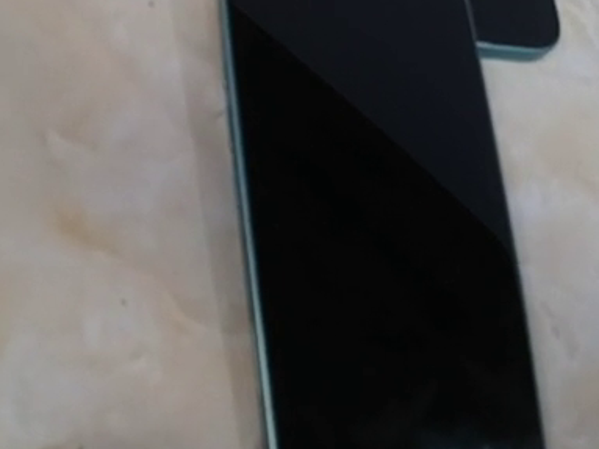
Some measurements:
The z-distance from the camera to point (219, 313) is 18.9 centimetres.
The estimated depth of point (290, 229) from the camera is 18.9 centimetres.
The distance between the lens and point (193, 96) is 20.5 centimetres.
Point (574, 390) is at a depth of 21.0 centimetres.
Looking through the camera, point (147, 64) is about 20.4 centimetres away.
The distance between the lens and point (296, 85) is 19.8 centimetres.
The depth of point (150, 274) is 18.7 centimetres.
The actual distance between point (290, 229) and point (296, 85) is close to 3.7 centimetres.
